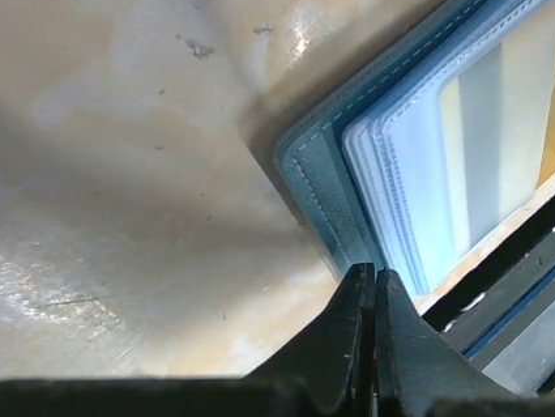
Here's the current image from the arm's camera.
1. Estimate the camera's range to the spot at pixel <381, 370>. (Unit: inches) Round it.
about 3 in
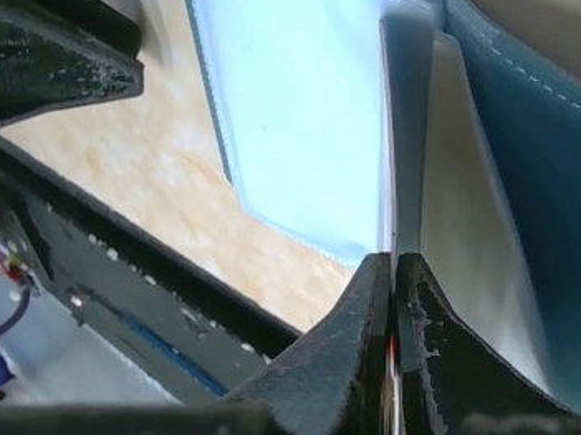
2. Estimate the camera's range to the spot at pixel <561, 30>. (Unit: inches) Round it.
about 5 in
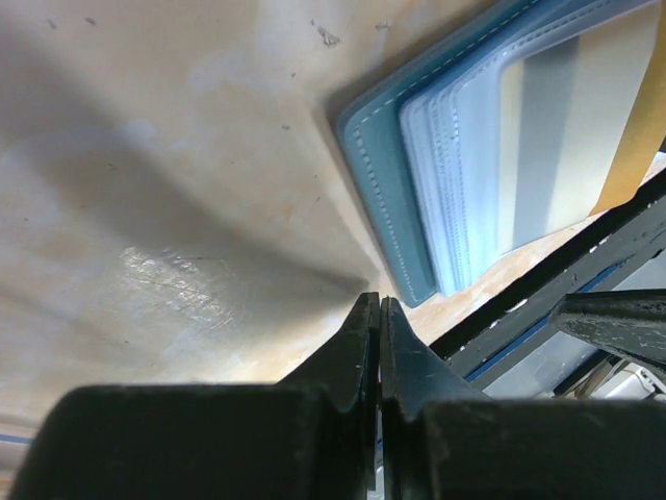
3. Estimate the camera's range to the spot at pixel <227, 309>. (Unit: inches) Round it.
about 5 in
